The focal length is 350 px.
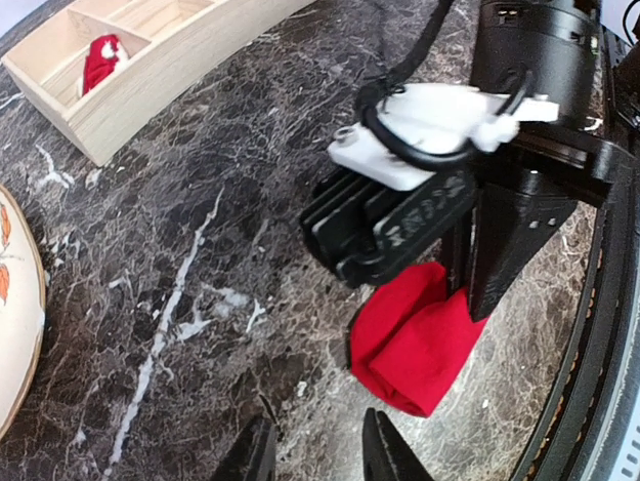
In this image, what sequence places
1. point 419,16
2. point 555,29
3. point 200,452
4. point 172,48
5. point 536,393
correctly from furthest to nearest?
point 419,16 > point 172,48 > point 536,393 > point 200,452 > point 555,29

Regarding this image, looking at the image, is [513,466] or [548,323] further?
[548,323]

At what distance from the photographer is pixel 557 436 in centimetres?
16.3

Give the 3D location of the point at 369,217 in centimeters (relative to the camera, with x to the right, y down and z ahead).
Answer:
(1.2, -0.6, 8.6)

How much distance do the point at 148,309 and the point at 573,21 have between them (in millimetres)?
240

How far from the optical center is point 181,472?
14.6 centimetres

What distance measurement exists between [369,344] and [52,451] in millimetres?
198

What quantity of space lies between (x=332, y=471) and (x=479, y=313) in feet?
0.36

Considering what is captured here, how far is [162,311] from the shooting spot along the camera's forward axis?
0.18 metres

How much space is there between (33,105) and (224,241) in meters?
0.25

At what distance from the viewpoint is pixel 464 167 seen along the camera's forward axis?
92mm

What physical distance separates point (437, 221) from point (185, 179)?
16.9 cm

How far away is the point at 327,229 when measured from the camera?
9.0 centimetres

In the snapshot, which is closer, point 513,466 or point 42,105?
point 513,466

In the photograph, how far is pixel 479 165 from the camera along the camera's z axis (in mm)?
121

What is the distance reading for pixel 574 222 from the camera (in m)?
0.22

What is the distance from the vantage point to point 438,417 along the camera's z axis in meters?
0.17

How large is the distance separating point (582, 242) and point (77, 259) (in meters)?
0.35

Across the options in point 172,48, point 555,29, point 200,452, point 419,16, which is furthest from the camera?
point 419,16

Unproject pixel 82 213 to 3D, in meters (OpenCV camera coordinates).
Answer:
(-0.157, -0.018, 0.197)

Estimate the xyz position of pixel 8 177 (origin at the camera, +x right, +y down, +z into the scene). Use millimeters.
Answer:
(-251, -51, 203)

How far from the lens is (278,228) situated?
0.667 feet

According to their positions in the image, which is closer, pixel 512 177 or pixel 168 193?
pixel 512 177
